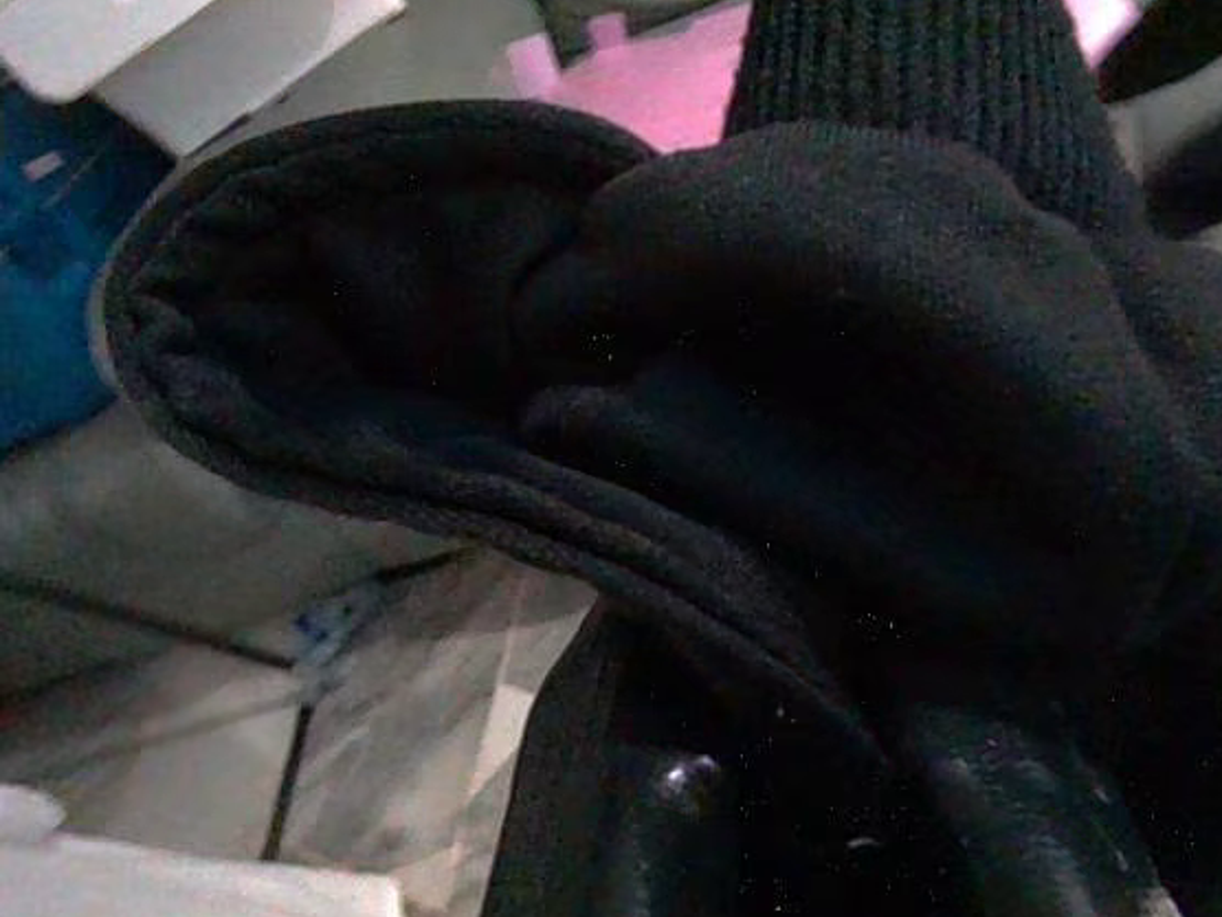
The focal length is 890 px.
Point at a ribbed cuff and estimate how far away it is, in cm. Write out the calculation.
Position in the image: (935, 31)
Edges: (751, 14), (1094, 83)
Size in the image = √((1094 - 751)² + (83 - 14)²) = 350 px
Actual size ≈ 3.1 cm
Depth = focal length × actual size / size in the image = 890 × 3.1 / 350 = 7.9 cm
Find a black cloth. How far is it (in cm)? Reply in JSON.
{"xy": [862, 388], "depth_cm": 6.2}
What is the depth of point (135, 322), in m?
0.066
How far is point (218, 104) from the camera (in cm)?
90.9
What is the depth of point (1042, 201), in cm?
7.2
